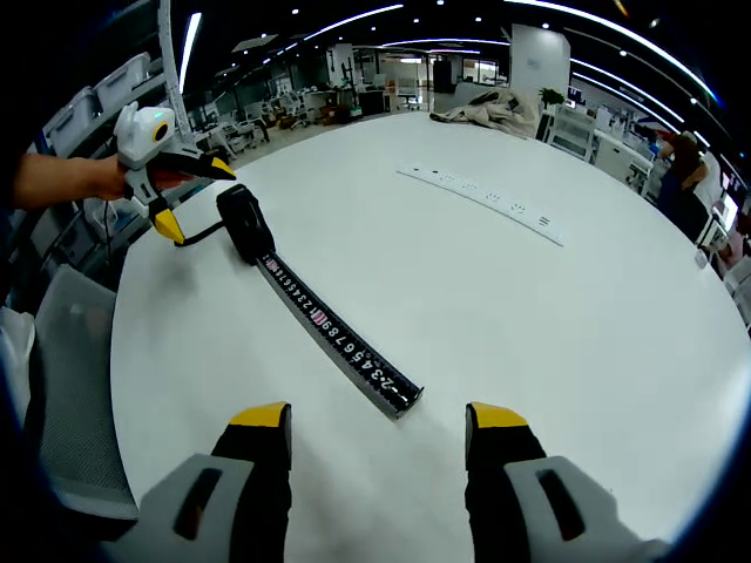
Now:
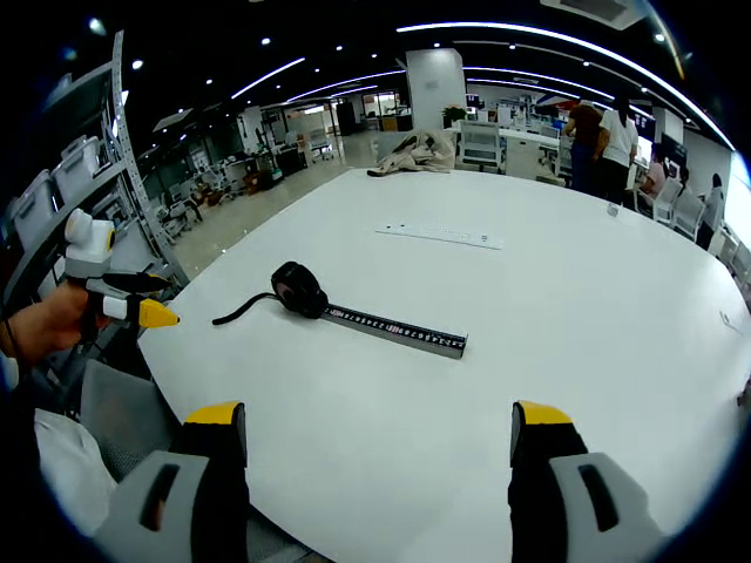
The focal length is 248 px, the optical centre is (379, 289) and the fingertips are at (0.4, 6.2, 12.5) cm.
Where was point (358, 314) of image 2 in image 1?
[291, 277]
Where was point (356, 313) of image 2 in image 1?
[290, 274]
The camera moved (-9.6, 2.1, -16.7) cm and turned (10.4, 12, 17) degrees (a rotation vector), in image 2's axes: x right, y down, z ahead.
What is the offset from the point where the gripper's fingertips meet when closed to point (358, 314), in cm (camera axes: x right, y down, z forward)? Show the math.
Same point in image 1: (291, 277)
Lens distortion: small
Corrected for the turn = (291, 277) rotated by (-10.4, -12, -17) degrees = (233, 361)
Parallax in x = 233 - 358 = -125 px
Pixels from centre = 233 - 379 = -146 px
Depth = (focal length * move right - pixels from centre * move ahead) / parallax = (248 * (-9.6) - (-146) * (-16.7)) / (-125) = (-2380.8 - 2438.2) / (-125) = -4819 / (-125) = 38.6 cm
Right of the camera = (x - centre x) * depth / focal length = (358 - 379) * 38.6 / 248 = -3.3 cm
Down from the camera = (y - centre y) * depth / focal length = (314 - 289) * 38.6 / 248 = 3.9 cm
From the fingertips = (right, down, depth) - fingertips = (-3.3, 3.9, 38.6) - (0.4, 6.2, 12.5) = (-3.7, -2.3, 26.1) cm
Is that point where the fingertips would close? no
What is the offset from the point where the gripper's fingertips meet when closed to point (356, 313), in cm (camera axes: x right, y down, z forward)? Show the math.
Same point in image 1: (290, 274)
Lens distortion: small
Corrected for the turn = (290, 274) rotated by (-10.4, -12, -17) degrees = (231, 358)
Parallax in x = 231 - 356 = -125 px
Pixels from centre = 231 - 379 = -148 px
Depth = (focal length * move right - pixels from centre * move ahead) / parallax = (248 * (-9.6) - (-148) * (-16.7)) / (-125) = (-2380.8 - 2471.6) / (-125) = -4852.4 / (-125) = 38.8 cm
Right of the camera = (x - centre x) * depth / focal length = (356 - 379) * 38.8 / 248 = -3.6 cm
Down from the camera = (y - centre y) * depth / focal length = (313 - 289) * 38.8 / 248 = 3.8 cm
From the fingertips = (right, down, depth) - fingertips = (-3.6, 3.8, 38.8) - (0.4, 6.2, 12.5) = (-4.0, -2.4, 26.3) cm
Is that point where the fingertips would close? no
